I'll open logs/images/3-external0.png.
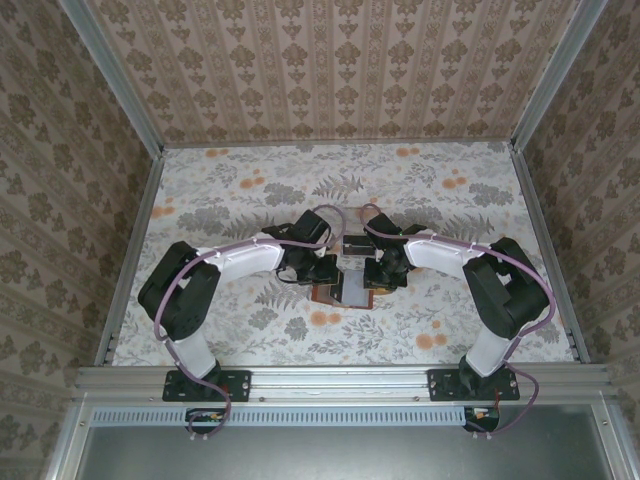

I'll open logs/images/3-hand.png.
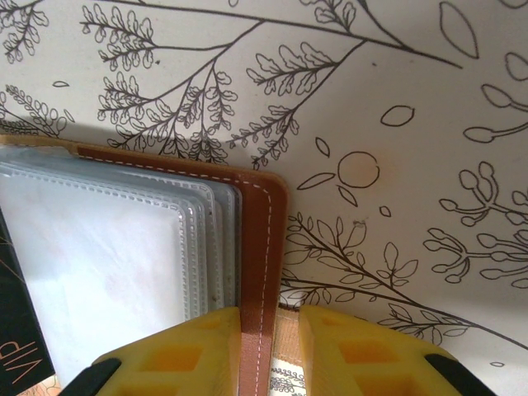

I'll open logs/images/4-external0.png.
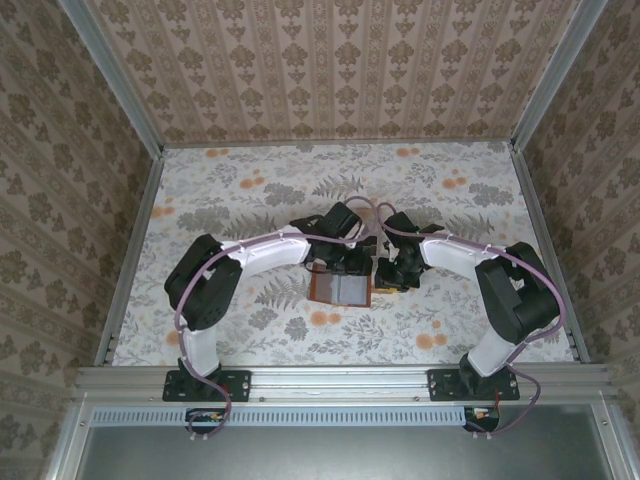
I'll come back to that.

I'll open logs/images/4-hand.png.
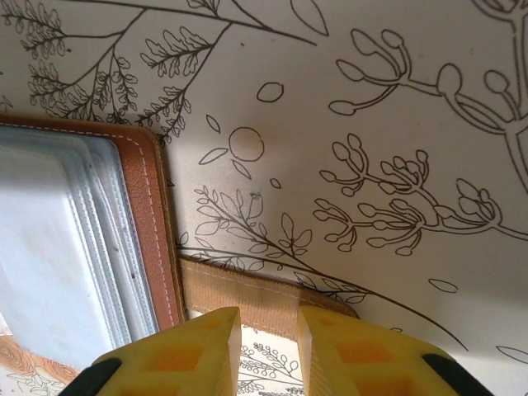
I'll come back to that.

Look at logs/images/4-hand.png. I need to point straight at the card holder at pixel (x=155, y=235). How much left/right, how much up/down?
Go 3.3 centimetres to the left and 2.2 centimetres up.
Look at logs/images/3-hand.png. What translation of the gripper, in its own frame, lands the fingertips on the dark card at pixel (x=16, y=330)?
Move the gripper 8.6 centimetres to the left, 1.5 centimetres down and 1.0 centimetres forward.
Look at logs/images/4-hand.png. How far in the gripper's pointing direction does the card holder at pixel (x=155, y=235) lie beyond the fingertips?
1.1 centimetres from the fingertips.
